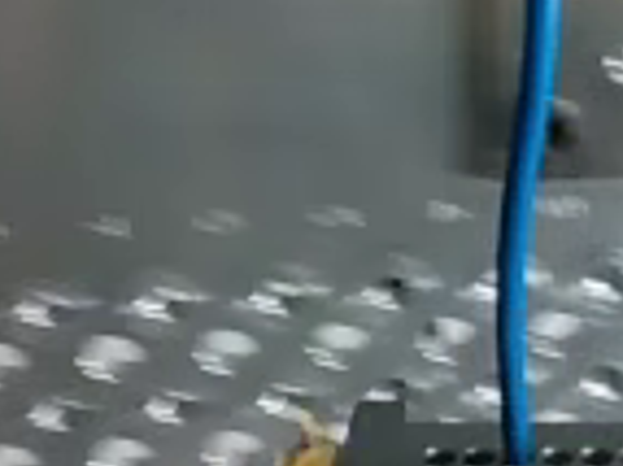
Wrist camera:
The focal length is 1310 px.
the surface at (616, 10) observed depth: 0.217 meters
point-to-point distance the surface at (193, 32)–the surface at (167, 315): 0.050 meters
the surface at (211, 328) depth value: 0.240 meters
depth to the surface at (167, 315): 0.240 meters
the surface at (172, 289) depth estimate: 0.239 meters
